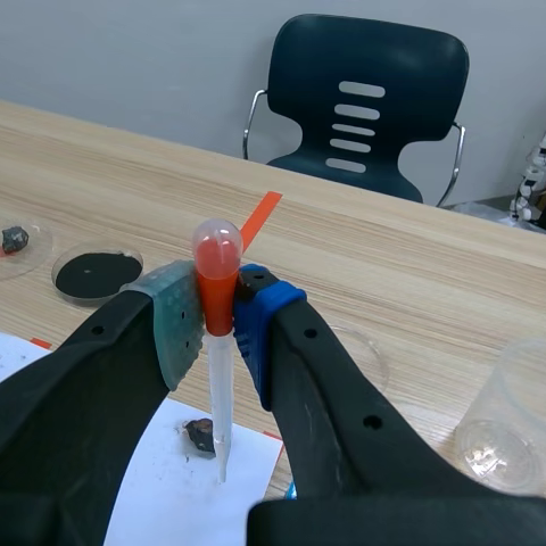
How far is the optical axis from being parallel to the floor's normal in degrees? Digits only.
47
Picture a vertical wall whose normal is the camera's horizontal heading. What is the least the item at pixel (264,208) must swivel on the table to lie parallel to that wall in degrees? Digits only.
69
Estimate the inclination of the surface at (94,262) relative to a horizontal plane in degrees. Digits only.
1
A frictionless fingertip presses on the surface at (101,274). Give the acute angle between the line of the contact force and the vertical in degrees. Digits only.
4
